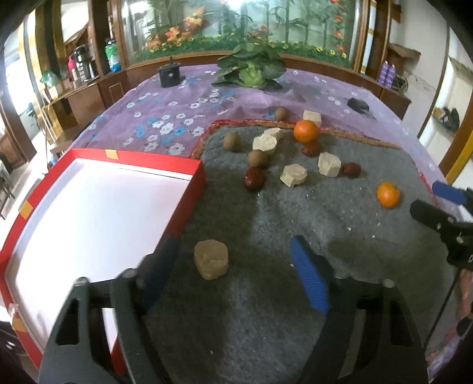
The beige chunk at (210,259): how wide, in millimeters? 24
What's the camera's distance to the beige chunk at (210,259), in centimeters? 12.2
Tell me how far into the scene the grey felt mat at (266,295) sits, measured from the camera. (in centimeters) 11.7
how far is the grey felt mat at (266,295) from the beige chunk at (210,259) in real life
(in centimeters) 4.9
